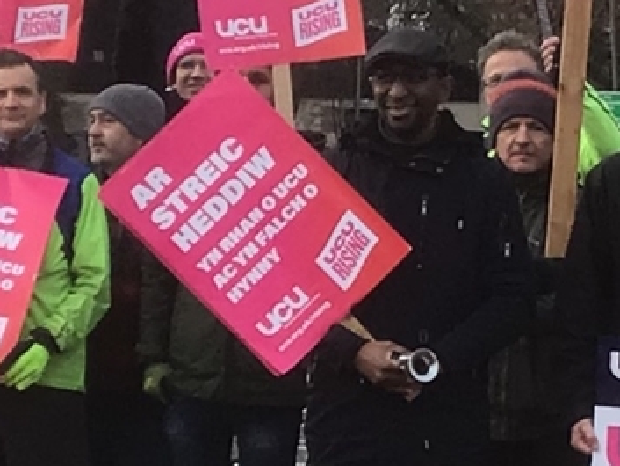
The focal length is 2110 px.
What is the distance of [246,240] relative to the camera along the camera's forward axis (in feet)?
19.0

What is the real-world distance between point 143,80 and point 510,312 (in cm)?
257

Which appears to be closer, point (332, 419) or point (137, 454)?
point (332, 419)

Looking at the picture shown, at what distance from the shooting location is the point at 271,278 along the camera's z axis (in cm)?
574

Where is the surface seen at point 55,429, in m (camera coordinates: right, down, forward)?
(-0.78, 0.60, 6.50)

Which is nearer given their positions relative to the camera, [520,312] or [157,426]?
[520,312]

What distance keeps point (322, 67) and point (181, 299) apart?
24.9 metres

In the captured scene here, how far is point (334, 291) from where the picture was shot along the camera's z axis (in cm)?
569

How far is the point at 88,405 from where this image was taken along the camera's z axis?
682 cm

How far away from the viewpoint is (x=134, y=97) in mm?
6805

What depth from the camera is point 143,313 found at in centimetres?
654

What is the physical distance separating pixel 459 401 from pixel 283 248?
25.3 inches

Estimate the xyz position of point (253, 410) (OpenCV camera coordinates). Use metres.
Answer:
(-0.17, 0.53, 6.37)

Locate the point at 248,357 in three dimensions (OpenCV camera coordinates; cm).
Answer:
(-18, 37, 634)

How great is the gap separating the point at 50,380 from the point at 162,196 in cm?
94

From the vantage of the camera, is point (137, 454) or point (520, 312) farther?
point (137, 454)

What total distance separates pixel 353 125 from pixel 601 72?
34583mm

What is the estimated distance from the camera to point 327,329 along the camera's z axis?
570 centimetres

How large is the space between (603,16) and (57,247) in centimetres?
2944

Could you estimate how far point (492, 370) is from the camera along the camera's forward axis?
6.30m

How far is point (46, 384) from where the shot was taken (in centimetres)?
645
